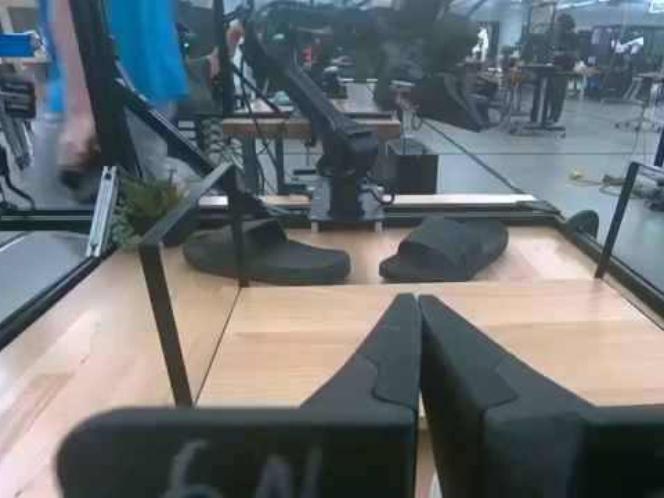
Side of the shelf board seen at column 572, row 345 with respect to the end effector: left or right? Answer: right
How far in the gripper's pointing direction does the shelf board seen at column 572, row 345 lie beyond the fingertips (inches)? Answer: 9.4
